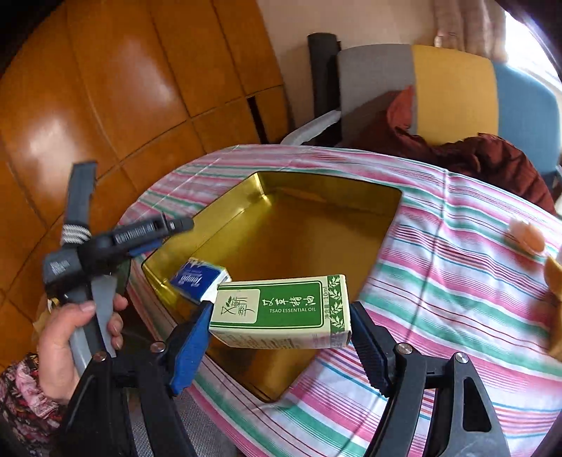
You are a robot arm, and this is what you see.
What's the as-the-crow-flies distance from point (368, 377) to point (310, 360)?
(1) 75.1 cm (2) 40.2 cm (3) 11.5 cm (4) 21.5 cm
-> 3
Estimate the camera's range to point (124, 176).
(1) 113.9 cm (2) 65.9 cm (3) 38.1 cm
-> 2
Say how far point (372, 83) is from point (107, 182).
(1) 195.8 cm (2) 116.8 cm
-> 2
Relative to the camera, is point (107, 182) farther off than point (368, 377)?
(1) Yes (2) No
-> 1
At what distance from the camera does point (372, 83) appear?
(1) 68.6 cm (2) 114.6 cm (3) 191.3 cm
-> 1
